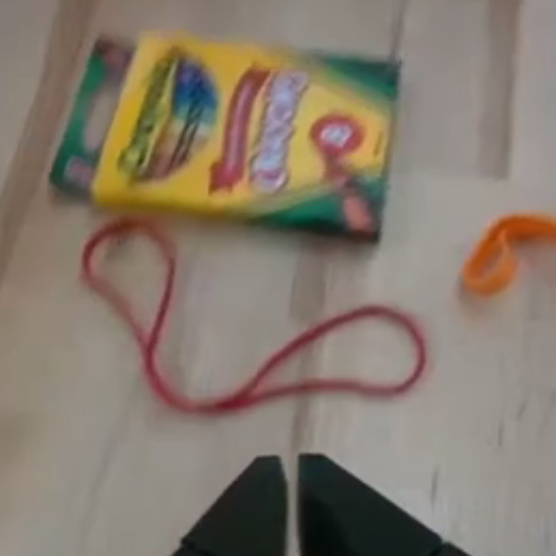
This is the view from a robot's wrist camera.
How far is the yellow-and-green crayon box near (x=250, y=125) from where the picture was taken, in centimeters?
24.1cm
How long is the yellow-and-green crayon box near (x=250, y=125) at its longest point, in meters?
0.114m
